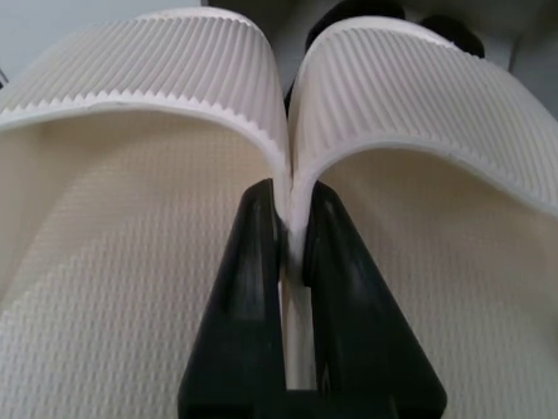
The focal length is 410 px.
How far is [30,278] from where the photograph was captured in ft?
0.617

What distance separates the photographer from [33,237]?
194 millimetres

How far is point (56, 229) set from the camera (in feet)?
0.648

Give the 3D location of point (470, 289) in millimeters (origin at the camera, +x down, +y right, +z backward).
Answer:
(35, 83, -181)

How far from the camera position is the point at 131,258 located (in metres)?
0.195

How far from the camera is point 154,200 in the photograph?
0.207 meters

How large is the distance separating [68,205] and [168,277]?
6.5 cm

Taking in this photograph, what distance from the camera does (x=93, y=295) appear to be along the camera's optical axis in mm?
186

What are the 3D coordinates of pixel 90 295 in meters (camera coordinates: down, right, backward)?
(0.040, -0.088, -0.186)

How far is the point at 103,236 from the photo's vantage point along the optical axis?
0.199 meters

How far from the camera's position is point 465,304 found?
18.1 cm

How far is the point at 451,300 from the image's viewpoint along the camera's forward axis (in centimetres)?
18.0

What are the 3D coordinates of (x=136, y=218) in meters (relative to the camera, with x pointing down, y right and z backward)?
(0.005, -0.072, -0.204)

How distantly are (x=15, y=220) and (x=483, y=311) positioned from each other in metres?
0.216

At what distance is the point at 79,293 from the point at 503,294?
7.51 inches
